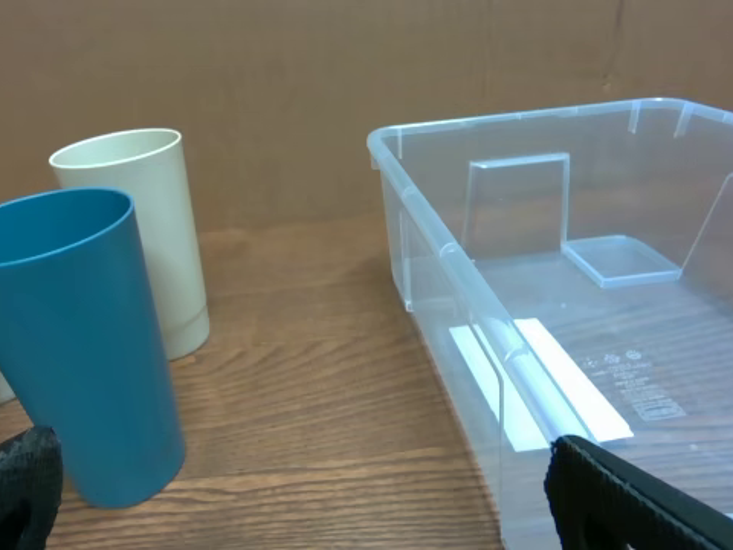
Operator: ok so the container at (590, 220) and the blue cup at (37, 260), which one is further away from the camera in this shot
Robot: Farther: the container
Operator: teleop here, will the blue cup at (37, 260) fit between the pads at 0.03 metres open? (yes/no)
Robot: No.
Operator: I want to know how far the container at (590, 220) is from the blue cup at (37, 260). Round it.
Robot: About 0.47 metres apart.
